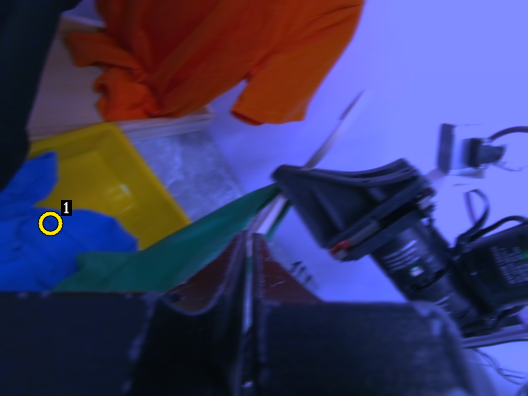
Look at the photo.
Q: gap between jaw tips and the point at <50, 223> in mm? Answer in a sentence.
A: The distance separating the point at <50, 223> from the fingertips is 375 mm.
